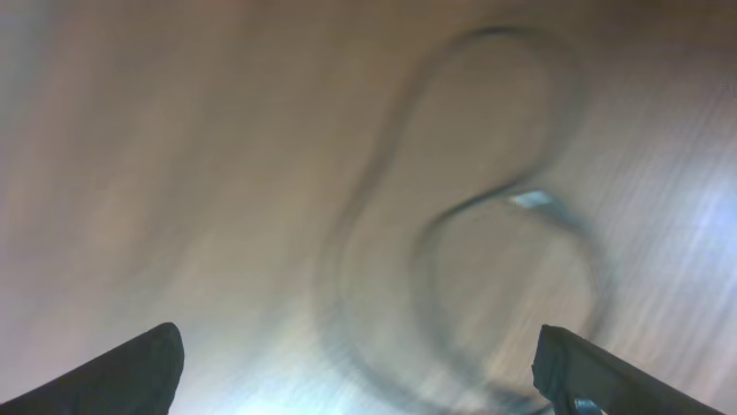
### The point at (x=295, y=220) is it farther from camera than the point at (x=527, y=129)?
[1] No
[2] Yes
2

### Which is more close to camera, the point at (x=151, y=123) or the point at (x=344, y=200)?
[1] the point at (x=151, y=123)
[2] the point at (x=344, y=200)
2

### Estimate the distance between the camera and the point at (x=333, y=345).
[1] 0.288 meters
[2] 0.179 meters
1

